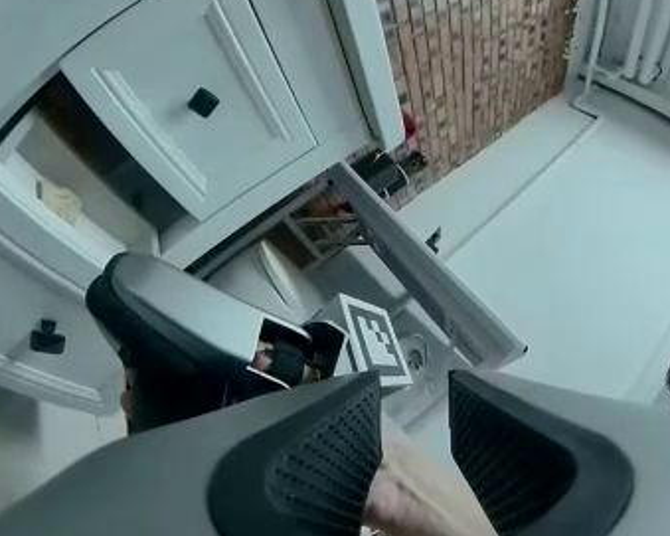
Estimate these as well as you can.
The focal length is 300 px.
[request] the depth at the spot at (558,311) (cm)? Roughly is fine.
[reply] About 94 cm.
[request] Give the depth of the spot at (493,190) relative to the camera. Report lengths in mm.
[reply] About 1252 mm.
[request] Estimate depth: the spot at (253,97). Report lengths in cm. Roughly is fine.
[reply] About 36 cm.
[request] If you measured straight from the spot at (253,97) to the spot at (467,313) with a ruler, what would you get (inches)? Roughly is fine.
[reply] About 22 in.
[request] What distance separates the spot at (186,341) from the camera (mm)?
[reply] About 140 mm.
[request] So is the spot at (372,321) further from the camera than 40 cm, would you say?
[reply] Nope.
